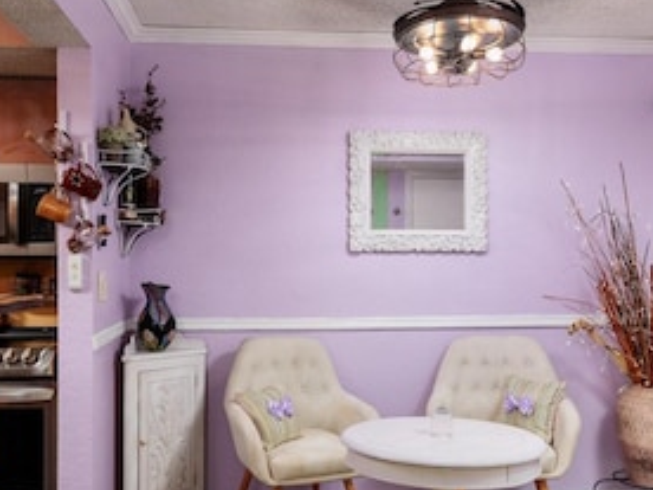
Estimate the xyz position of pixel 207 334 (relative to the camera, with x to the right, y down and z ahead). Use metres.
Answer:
(-0.67, 0.51, 3.43)

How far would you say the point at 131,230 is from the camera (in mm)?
3286

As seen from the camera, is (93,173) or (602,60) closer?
(93,173)

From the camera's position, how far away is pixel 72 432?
8.41 ft

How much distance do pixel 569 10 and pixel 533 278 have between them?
1.42m

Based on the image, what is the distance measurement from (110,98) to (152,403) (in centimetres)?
149

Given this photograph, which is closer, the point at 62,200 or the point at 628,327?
the point at 62,200

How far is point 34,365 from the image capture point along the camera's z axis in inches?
103

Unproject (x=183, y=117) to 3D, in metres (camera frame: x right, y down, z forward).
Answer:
(-0.79, -0.69, 3.47)

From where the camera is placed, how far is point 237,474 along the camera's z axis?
3.36 m

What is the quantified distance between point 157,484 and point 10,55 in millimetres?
2090

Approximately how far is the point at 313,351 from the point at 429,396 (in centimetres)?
72

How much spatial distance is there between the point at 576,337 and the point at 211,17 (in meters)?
2.67

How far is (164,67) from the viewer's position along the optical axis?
11.4ft

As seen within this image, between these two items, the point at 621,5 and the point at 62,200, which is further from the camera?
the point at 621,5

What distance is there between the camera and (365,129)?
354 centimetres

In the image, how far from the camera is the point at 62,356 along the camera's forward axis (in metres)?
2.58

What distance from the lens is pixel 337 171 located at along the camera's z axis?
11.6ft

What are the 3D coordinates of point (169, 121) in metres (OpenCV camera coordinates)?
(-0.87, -0.67, 3.46)

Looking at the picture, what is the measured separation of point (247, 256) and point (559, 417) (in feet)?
5.94

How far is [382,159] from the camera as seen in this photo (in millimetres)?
3553
